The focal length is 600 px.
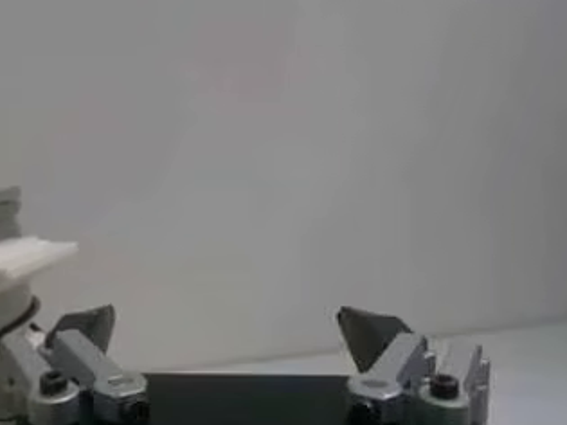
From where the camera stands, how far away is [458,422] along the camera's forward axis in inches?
6.02

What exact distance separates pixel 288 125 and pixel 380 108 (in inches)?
3.94

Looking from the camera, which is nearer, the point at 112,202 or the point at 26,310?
the point at 26,310

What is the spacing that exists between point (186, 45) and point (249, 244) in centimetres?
23.0

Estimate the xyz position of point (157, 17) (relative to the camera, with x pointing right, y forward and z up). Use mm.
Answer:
(-140, 639, 216)

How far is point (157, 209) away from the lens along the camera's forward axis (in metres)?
0.66

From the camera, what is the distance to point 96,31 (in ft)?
2.09

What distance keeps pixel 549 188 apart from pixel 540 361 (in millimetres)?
197

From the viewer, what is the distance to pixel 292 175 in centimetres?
66.4

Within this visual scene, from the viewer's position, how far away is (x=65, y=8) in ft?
2.08

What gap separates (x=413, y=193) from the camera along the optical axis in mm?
674

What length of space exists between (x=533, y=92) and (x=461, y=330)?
26.6 centimetres

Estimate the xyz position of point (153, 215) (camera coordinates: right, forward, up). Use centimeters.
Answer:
(-14.7, 66.1, -0.3)

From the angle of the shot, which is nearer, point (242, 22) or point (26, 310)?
point (26, 310)

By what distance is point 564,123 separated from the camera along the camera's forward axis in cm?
67.3

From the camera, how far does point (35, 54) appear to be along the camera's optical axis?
63.6cm

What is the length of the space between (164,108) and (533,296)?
0.45 meters

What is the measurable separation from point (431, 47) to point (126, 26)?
1.088 ft

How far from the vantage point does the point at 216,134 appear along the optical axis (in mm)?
656

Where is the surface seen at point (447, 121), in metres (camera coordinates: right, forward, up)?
(0.173, 0.667, 0.099)

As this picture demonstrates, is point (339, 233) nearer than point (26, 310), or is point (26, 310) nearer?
point (26, 310)
